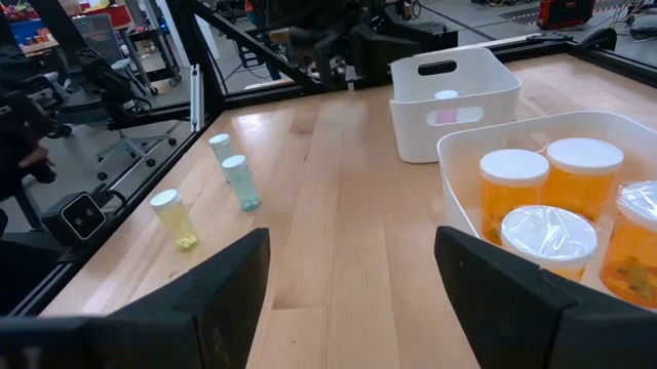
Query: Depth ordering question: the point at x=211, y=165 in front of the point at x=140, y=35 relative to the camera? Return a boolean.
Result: True
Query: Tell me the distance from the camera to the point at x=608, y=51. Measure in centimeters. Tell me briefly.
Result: Its depth is about 55.6 centimeters.
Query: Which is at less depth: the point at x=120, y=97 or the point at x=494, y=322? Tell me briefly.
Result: The point at x=494, y=322, I think.
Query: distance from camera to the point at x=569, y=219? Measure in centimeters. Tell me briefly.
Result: Its depth is about 19.2 centimeters.
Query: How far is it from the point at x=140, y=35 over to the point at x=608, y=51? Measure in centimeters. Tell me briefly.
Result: The distance is about 378.9 centimeters.
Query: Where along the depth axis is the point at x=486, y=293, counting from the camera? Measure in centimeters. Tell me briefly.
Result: Around 7.9 centimeters.
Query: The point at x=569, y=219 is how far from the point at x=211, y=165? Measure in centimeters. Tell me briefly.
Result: Estimated: 46.4 centimeters.
